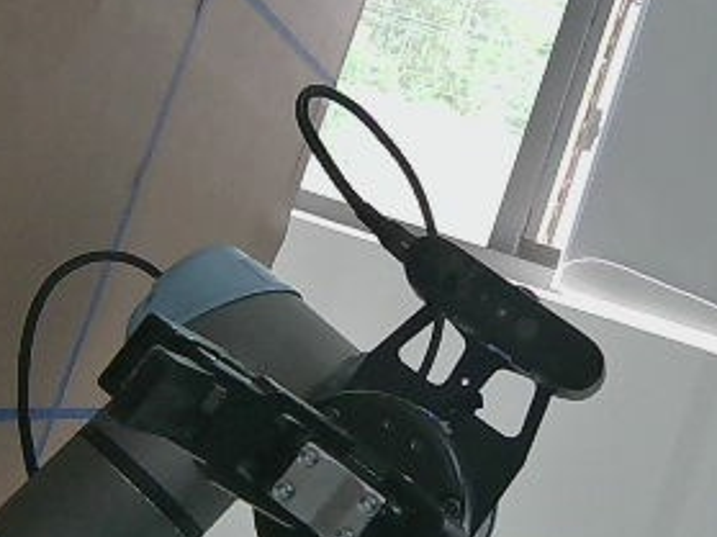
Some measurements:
Operator: What's the z-distance of the point at (91, 242) from the camera? (in centimetres)
Robot: The distance between the lens and the point at (91, 242) is 97.2 cm.
Operator: If I'm looking through this camera, how far away is the point at (191, 191)? (in centimetres)
Robot: By my estimate, the point at (191, 191) is 111.7 cm from the camera.
Operator: how far is the point at (296, 47) from the point at (91, 242) in real life
(in centimetres)
Robot: The straight-line distance between the point at (91, 242) and the point at (296, 47) is 37.5 cm.
Operator: I'm trying to tell which is farther from the camera, the point at (199, 381) or the point at (296, 47).
Robot: Of the point at (199, 381) and the point at (296, 47), the camera is farther from the point at (296, 47).
